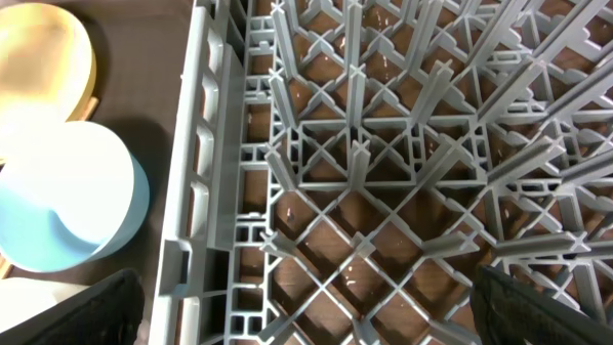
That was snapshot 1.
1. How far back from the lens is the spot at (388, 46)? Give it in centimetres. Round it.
about 30 cm
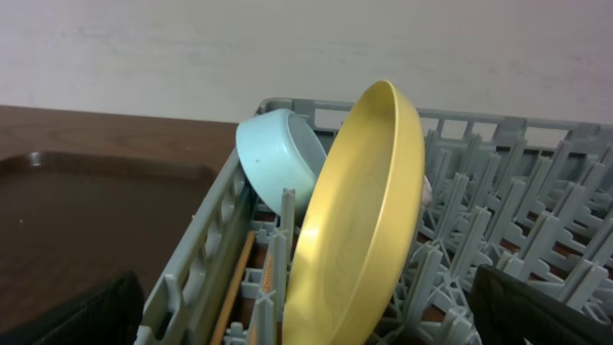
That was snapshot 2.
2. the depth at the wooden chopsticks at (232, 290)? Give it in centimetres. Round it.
about 28 cm
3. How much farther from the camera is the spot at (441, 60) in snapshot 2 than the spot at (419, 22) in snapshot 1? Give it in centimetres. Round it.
30 cm
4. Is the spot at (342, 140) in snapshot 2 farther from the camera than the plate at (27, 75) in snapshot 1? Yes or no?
no
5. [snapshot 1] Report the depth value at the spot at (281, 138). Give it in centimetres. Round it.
about 29 cm
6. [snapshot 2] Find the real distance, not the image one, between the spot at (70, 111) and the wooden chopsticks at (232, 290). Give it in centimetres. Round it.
about 56 cm
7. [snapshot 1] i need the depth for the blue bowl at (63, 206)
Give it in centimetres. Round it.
about 29 cm
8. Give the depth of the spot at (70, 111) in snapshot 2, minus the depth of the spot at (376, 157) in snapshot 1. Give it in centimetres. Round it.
35 cm
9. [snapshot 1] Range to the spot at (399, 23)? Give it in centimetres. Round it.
about 31 cm
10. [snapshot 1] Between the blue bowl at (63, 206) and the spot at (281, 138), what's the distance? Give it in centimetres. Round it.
about 21 cm
